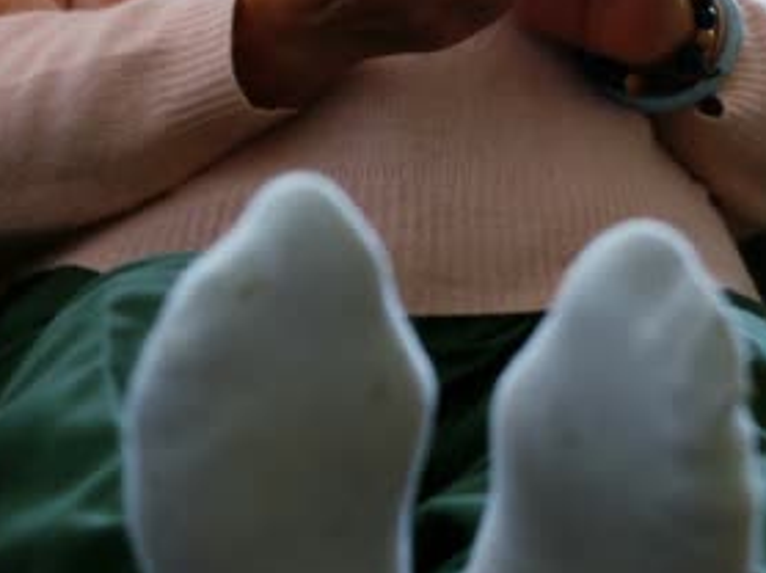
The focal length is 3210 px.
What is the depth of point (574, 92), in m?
2.001
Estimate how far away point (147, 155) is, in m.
1.923
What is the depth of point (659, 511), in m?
1.419
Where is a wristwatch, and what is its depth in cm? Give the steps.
Pixel: (687, 64)
Endpoints: (626, 106), (739, 9)
Apparent span = √((739 - 626)² + (106 - 9)²) = 149 px
Real span ≈ 9.2 cm
Distance from the camera = focal length · real span / apparent span = 3210 · 9.2 / 149 = 198.2 cm
